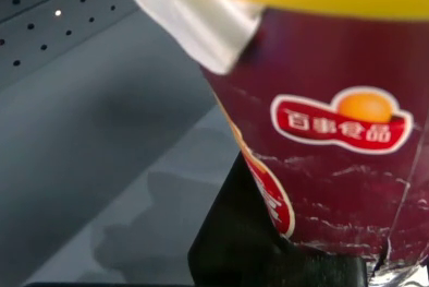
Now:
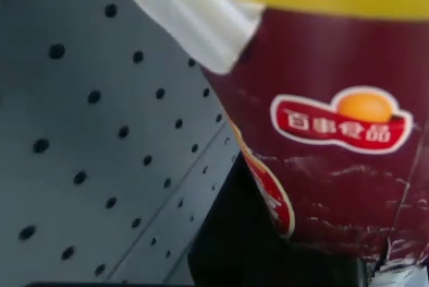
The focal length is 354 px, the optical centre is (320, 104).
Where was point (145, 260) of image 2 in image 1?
[52, 19]
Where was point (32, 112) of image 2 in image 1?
out of view
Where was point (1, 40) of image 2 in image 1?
out of view
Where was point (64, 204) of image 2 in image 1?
out of view
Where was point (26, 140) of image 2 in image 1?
out of view
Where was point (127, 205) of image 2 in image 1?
out of view
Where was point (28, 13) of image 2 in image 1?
out of view
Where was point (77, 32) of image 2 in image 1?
out of view
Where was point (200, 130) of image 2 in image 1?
out of view
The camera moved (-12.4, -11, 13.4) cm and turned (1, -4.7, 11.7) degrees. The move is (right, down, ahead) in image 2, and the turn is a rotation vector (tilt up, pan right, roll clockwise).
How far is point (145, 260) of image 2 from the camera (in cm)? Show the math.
Match in image 1: (52, 19)
Lens distortion: small
Without the rotation = (52, 19) rotated by (-1, 4.7, -11.7) degrees = (85, 80)
Parallax in y = 80 - 260 = -180 px
Pixels from centre = 80 - 104 = -24 px
Depth = (focal length * move down - pixels from centre * move ahead) / parallax = (354 * (-11) - (-24) * 13.4) / (-180) = (-3894 - (-321.6)) / (-180) = -3572.4 / (-180) = 19.8 cm
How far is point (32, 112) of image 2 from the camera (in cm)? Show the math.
Match in image 1: out of view, so can't triangulate
Depth ≈ 11.4 cm
